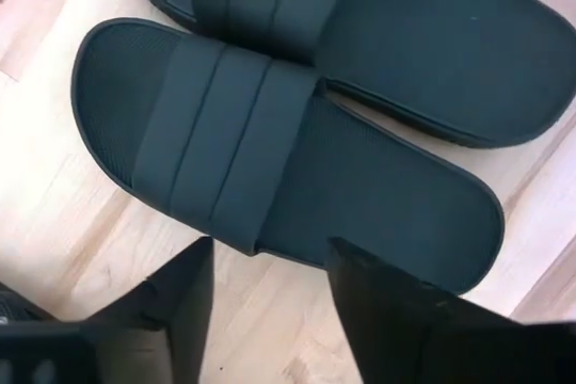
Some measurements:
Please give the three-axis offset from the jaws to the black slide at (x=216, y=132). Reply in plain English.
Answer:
For the tool tip to get to the black slide at (x=216, y=132), move it 2.3 cm left, 2.9 cm up and 5.8 cm forward.
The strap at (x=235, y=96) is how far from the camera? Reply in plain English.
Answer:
In camera coordinates, the strap at (x=235, y=96) has a depth of 15.3 cm.
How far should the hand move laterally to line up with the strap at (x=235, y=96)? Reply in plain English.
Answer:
The left/right displacement of the strap at (x=235, y=96) relative to the tool tip is 1.4 cm left.
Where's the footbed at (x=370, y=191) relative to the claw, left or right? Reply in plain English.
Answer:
The side of the gripper that the footbed at (x=370, y=191) is on is the right.
